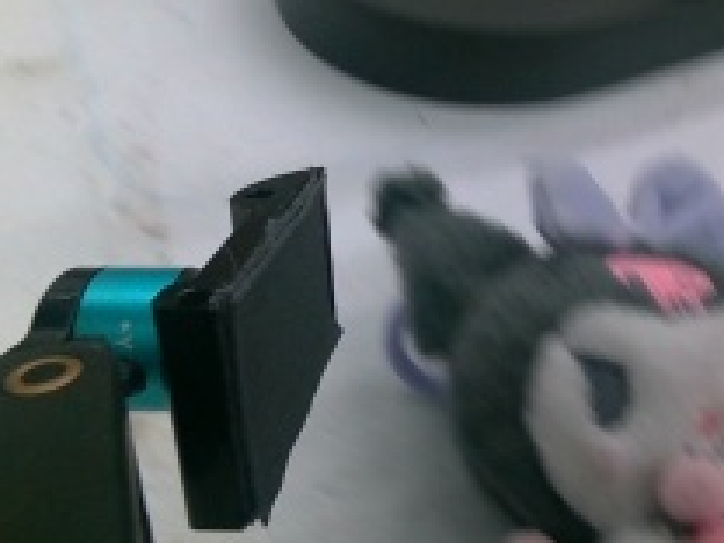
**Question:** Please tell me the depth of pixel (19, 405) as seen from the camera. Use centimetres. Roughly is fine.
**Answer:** About 7 centimetres from the camera.

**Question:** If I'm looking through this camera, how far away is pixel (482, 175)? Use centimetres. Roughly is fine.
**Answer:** Maybe 22 centimetres.

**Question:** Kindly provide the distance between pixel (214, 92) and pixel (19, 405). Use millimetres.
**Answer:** Best guess: 189 millimetres.

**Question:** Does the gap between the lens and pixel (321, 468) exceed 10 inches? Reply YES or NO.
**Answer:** NO.

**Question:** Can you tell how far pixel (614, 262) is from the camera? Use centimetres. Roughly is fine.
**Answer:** Looks like 12 centimetres.

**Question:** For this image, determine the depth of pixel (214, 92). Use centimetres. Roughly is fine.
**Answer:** That's 24 centimetres.

